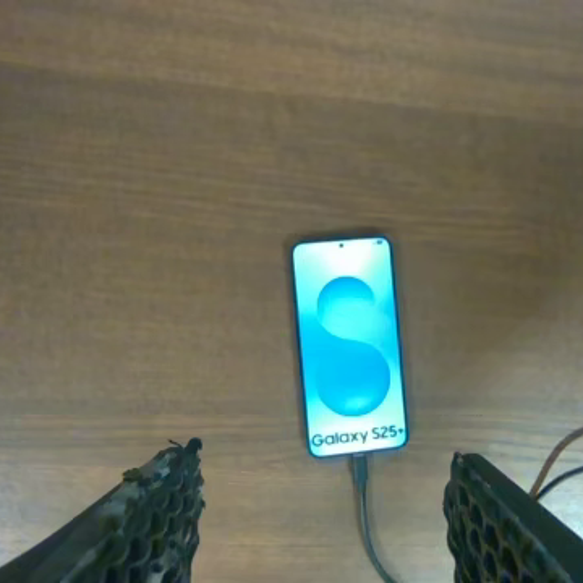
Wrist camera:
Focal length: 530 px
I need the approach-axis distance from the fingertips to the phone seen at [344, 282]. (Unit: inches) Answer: Roughly 11.1 inches ahead of the tips.
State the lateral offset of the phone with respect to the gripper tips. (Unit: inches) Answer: Approximately 0.3 inches to the right.
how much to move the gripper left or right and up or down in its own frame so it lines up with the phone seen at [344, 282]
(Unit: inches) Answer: The gripper should go 0.3 inches to the right and 3.6 inches down.
